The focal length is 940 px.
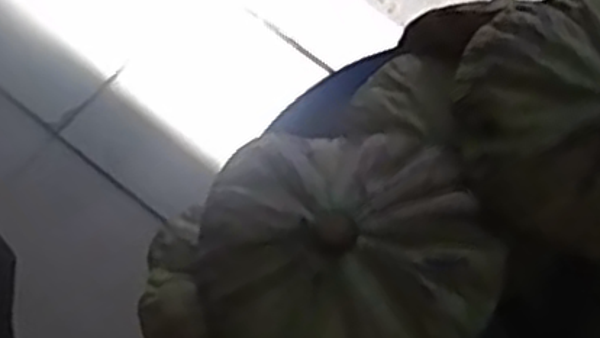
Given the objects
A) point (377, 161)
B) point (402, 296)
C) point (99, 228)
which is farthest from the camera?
point (99, 228)

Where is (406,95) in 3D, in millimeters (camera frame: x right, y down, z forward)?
(50, -35, 440)

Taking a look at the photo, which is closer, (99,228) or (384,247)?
(384,247)

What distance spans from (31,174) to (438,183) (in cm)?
51.9

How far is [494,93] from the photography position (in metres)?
0.378

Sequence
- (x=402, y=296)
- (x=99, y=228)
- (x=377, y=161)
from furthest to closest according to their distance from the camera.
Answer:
(x=99, y=228), (x=377, y=161), (x=402, y=296)

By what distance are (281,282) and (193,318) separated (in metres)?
0.048

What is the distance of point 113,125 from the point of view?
2.698 ft

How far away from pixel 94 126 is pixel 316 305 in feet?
1.653

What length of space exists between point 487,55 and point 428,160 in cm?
5.0

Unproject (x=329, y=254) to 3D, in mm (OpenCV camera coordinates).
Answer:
(12, 34, 367)

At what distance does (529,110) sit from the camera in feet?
1.221

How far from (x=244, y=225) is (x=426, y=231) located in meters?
0.076

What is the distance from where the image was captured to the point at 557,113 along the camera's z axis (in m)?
0.370

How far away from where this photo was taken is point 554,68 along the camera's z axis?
0.378m

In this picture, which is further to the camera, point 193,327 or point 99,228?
point 99,228

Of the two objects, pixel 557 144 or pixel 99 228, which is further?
pixel 99 228

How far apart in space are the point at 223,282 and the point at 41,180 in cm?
47.4

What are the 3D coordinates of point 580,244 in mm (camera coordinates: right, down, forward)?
(112, 30, 370)

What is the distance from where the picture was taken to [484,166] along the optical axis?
381 millimetres

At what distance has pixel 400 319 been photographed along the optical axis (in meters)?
0.356

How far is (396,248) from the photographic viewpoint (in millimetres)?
365

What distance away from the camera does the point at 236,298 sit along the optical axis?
14.70 inches
